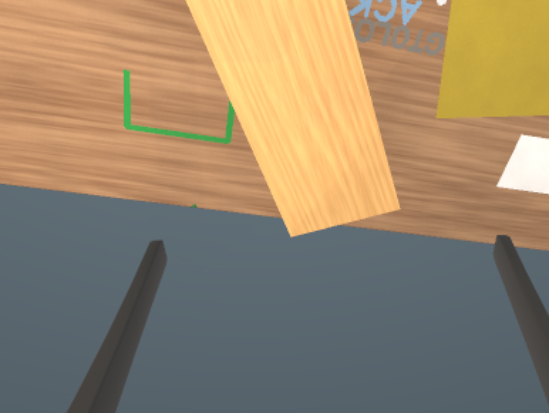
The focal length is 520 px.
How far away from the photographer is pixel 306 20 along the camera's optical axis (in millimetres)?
182

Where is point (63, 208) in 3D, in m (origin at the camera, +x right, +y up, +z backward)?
(-0.568, -0.002, -1.485)

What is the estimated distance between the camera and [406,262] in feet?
5.22

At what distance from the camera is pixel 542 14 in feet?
0.71

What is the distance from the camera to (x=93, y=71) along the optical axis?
0.25 m

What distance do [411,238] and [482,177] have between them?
1291 mm

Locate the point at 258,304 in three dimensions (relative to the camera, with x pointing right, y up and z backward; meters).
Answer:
(-0.048, -0.312, -1.719)

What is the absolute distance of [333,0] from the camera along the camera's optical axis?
0.581 feet

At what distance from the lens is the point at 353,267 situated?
160.6 cm

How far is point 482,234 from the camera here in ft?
0.99

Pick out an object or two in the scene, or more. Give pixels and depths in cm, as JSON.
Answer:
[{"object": "block", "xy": [296, 80], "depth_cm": 19.7}]

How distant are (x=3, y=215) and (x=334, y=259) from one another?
93.2 cm

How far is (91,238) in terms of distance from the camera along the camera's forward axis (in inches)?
61.13
